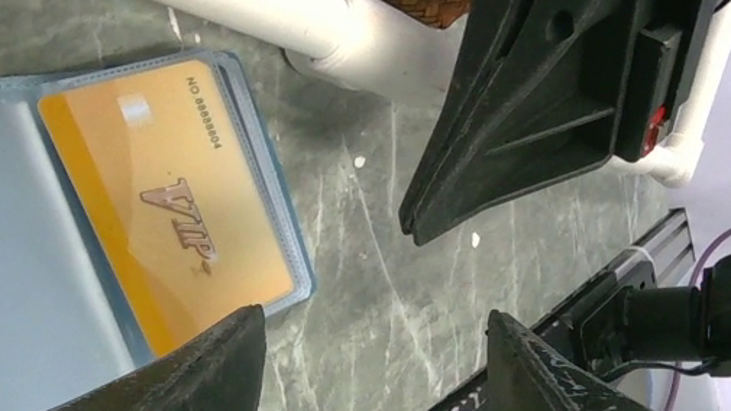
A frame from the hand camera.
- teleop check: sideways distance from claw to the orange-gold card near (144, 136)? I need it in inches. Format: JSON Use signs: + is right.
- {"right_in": -3.0}
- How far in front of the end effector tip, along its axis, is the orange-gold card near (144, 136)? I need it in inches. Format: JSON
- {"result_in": 2.8}
